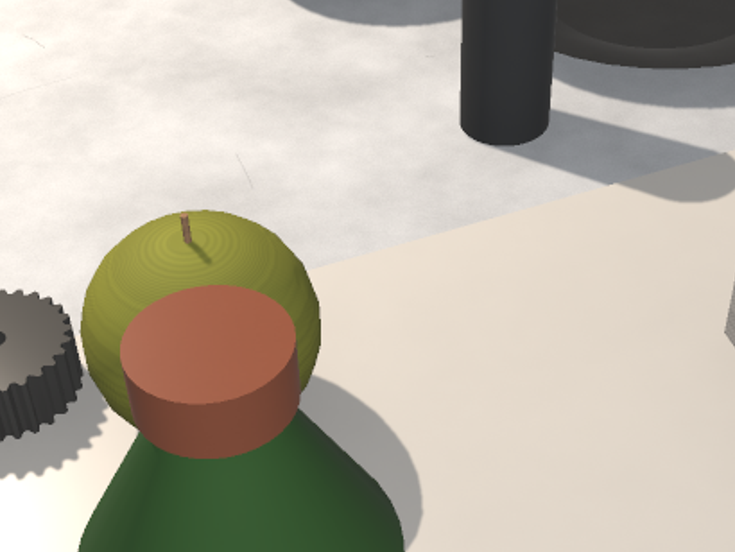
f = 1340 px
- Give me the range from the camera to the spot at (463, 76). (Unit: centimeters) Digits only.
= 58.6
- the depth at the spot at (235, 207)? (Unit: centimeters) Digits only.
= 56.7
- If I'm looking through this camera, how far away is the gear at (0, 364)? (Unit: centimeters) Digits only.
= 45.6
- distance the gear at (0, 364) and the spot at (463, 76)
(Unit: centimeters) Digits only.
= 24.2
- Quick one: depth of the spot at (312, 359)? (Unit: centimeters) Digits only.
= 43.8
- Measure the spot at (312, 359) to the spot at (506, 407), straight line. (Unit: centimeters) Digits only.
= 7.4
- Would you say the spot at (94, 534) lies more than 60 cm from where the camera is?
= No
